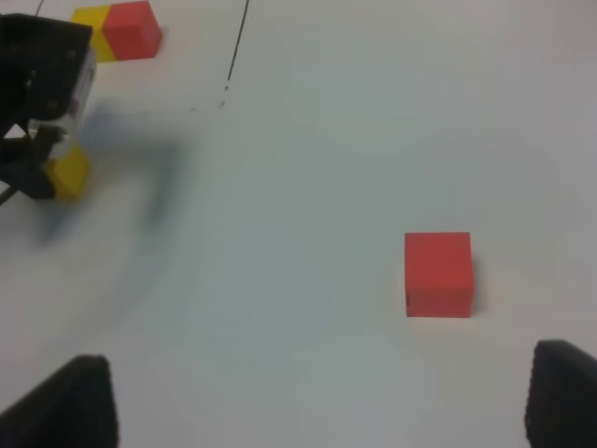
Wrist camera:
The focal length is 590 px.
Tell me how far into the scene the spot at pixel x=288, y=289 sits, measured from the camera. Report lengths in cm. 40.0 cm
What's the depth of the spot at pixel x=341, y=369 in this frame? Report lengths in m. 0.360 m
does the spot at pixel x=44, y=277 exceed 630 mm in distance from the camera no
